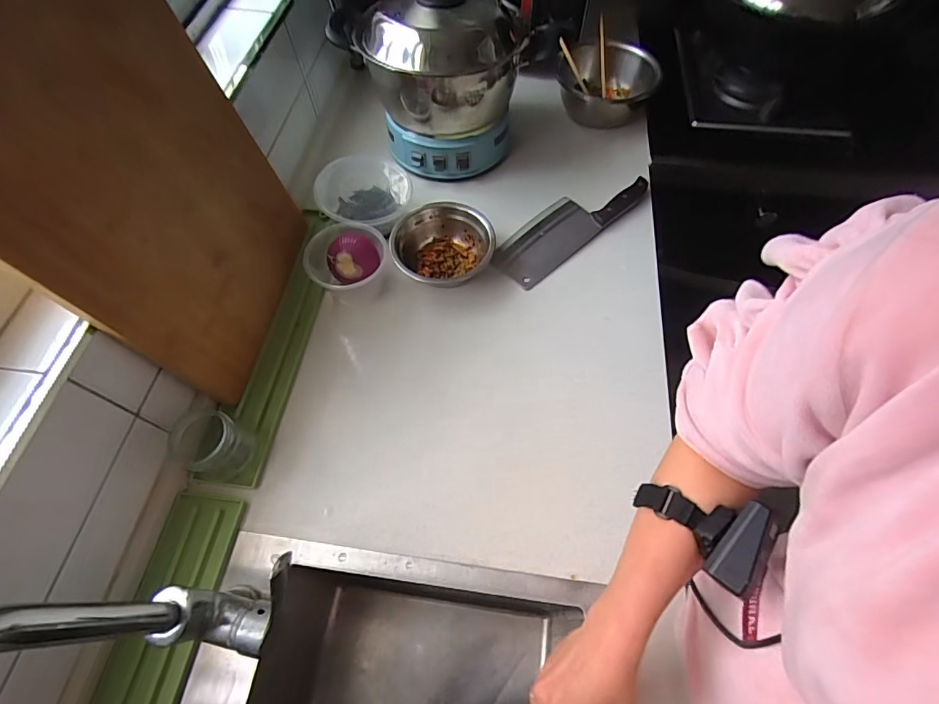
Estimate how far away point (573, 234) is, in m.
0.719
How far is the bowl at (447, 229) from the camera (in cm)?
67.9
